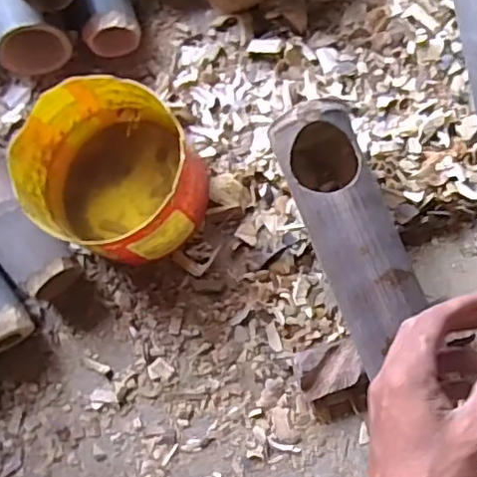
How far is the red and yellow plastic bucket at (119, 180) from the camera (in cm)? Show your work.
Edges: (7, 169), (206, 169)
Physical size ≈ 18.8 cm
Size in the image = 206 - 7 = 199 px
Focal length ≈ 610 px
Distance from the camera = focal length · physical size / size in the image = 610 · 18.8 / 199 = 57.6 cm
